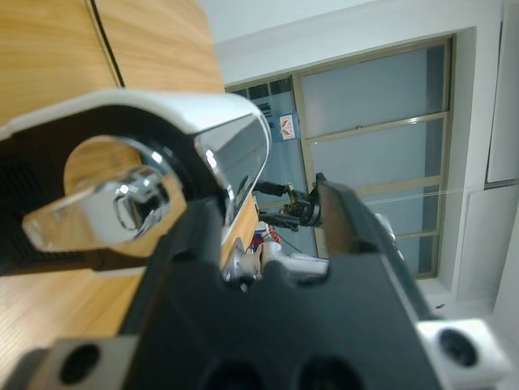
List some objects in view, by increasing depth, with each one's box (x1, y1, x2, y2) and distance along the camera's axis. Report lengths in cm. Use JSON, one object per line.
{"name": "white coffee machine", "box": [0, 89, 271, 275], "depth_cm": 10.8}
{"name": "window", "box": [235, 38, 452, 277], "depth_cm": 198.5}

